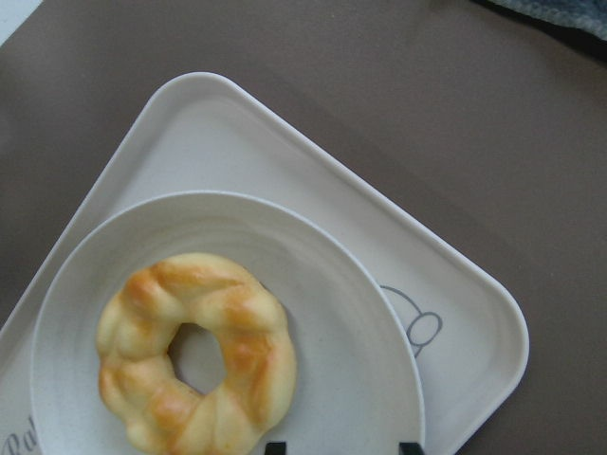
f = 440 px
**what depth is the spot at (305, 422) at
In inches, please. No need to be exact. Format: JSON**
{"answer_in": 9}

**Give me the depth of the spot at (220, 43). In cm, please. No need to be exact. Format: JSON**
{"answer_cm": 23}

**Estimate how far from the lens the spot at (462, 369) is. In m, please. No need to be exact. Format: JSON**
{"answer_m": 0.20}

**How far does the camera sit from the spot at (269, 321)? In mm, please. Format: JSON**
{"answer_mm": 199}

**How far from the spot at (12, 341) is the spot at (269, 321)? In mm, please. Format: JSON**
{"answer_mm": 173}

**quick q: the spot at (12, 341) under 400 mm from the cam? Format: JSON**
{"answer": true}

